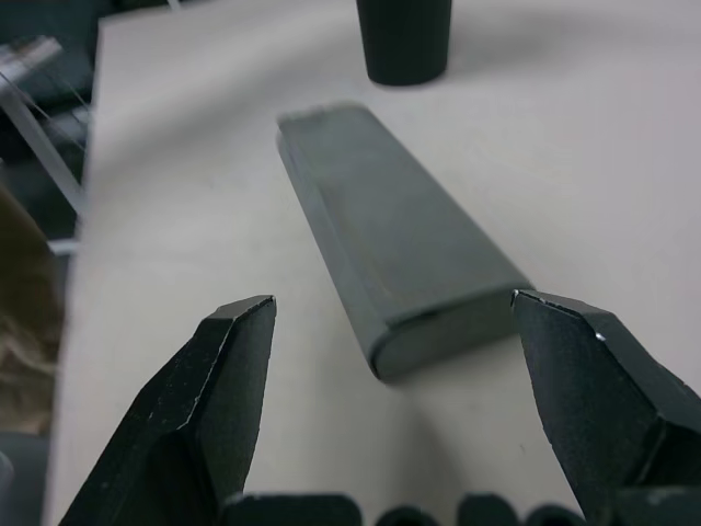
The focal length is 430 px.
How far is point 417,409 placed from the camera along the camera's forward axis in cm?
13.0

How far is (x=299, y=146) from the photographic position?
193mm

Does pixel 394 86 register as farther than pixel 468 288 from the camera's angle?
Yes

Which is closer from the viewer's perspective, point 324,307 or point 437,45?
point 324,307

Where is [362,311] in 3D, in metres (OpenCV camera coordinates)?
(0.005, 0.014, 0.127)

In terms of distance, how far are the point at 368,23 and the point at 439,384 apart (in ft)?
0.764

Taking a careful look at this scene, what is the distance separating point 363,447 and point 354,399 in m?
0.015

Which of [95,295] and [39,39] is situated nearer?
[95,295]

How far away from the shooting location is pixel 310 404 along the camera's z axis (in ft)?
0.443

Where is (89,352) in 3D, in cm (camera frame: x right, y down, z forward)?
(-9.8, 3.4, 16.3)

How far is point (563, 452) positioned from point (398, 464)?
0.171ft

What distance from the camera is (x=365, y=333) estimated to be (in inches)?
4.92

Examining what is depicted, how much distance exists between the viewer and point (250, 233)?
0.200 m

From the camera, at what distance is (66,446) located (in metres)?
0.138

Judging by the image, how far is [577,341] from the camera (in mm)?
75

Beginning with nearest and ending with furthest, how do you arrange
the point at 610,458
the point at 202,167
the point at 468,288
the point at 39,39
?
the point at 610,458 < the point at 468,288 < the point at 202,167 < the point at 39,39

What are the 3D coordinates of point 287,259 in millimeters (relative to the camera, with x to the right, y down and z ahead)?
(-25, -2, 185)

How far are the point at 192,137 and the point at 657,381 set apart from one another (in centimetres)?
27.6

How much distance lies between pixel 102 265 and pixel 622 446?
0.675ft

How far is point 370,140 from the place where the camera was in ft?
0.630

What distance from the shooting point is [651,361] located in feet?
0.216

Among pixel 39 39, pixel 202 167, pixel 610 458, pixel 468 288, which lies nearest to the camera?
pixel 610 458

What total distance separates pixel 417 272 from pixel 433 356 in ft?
0.090
